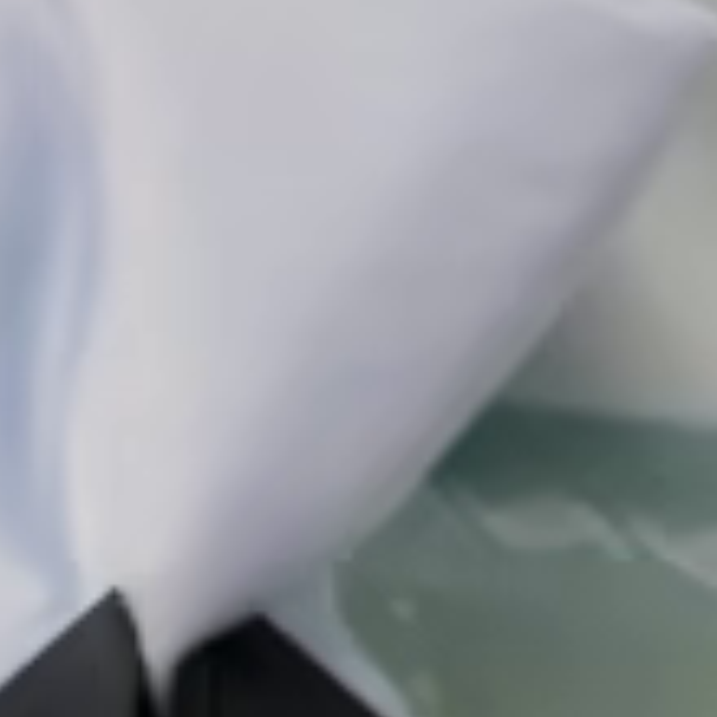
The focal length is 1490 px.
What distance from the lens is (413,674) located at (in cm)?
27.8

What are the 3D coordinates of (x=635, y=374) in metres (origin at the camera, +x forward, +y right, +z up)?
(0.234, 0.041, -0.002)

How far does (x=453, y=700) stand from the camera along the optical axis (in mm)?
273

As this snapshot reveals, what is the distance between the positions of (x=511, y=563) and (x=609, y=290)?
0.052 m

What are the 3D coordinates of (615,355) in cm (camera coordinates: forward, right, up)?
(23.6, 3.9, 0.1)

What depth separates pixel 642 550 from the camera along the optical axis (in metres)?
0.240

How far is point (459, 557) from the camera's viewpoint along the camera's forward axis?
0.871ft

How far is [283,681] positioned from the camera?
0.154 meters

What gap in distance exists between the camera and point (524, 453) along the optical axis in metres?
0.252

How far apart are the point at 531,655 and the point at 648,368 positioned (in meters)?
0.057

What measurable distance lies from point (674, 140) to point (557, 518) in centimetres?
6.5

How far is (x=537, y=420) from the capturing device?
24.9cm

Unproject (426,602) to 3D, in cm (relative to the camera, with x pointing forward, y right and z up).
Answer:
(27.2, 1.2, -4.4)

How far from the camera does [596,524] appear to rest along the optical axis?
24.5 centimetres

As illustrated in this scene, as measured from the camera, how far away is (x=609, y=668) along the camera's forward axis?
248mm
